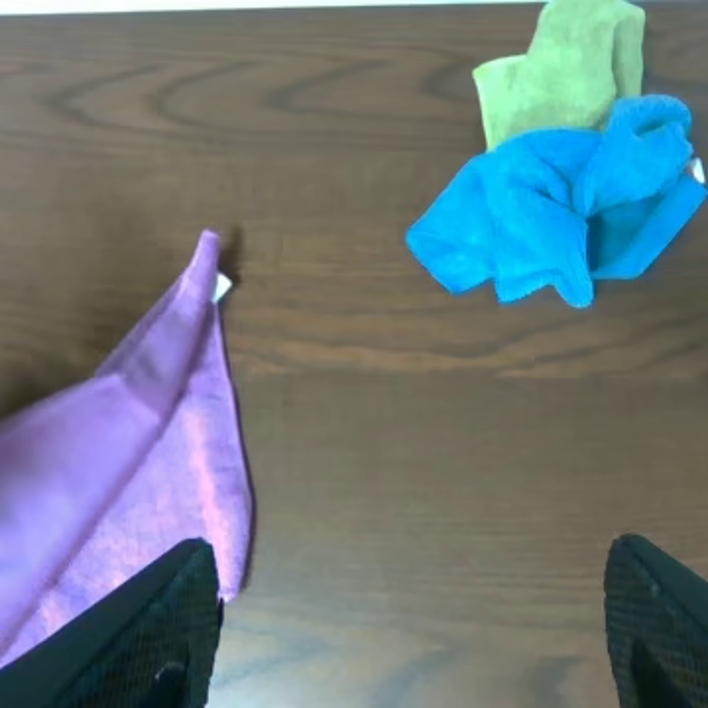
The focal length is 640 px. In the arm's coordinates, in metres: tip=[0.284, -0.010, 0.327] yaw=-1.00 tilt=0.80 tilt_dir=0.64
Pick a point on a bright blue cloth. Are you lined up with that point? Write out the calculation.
Bright blue cloth: pixel (559, 213)
Going straight down, the gripper lands at: (440, 593)
Gap right in the picture ≈ 0.083 m
Gap up in the picture ≈ 0.240 m
Picture right, in the arm's axes = (cos(yaw), sin(yaw)) = (cos(-1.00), sin(-1.00)) = (0.540, -0.841)
Picture up, in the arm's axes = (-sin(yaw), cos(yaw)) = (0.841, 0.540)
Move = gap right × picture right + gap up × picture up = 0.083 × (0.540, -0.841) + 0.240 × (0.841, 0.540) = (0.247, 0.060) m
Goal = tip + move = (0.284, -0.010) + (0.247, 0.060) = (0.531, 0.050) m
Distance to move = √(0.247² + 0.060²) = 0.254 m
Lined up (within 0.02 m)? 0.254 ≥ 0.02, so no
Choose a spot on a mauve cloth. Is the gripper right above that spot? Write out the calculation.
Mauve cloth: pixel (105, 474)
Going straight down, the gripper lands at: (440, 593)
Gap right in the picture ≈ -0.234 m
Gap up in the picture ≈ 0.076 m
Picture right, in the arm's axes = (cos(yaw), sin(yaw)) = (cos(-1.00), sin(-1.00)) = (0.540, -0.841)
Picture up, in the arm's axes = (-sin(yaw), cos(yaw)) = (0.841, 0.540)
Move = gap right × picture right + gap up × picture up = -0.234 × (0.540, -0.841) + 0.076 × (0.841, 0.540) = (-0.062, 0.238) m
Goal = tip + move = (0.284, -0.010) + (-0.062, 0.238) = (0.222, 0.228) m
Distance to move = √((-0.062)² + 0.238²) = 0.246 m
Lined up (within 0.02 m)? 0.246 ≥ 0.02, so no
